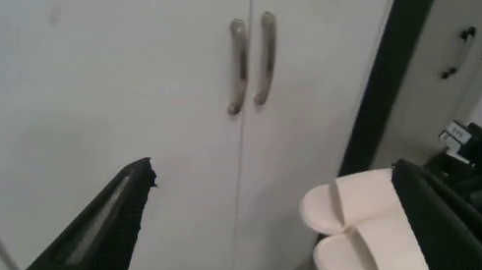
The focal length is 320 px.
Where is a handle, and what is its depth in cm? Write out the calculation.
Location: (237, 26)
Edge pixels: (236, 114), (240, 20)
Apparent span = √((240 - 236)² + (114 - 20)²) = 94 px
True span ≈ 7.4 cm
Depth = focal length · true span / apparent span = 320 · 7.4 / 94 = 25.2 cm
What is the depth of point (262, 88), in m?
0.290
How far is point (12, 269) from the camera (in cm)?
19.7
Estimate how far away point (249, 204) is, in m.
0.370
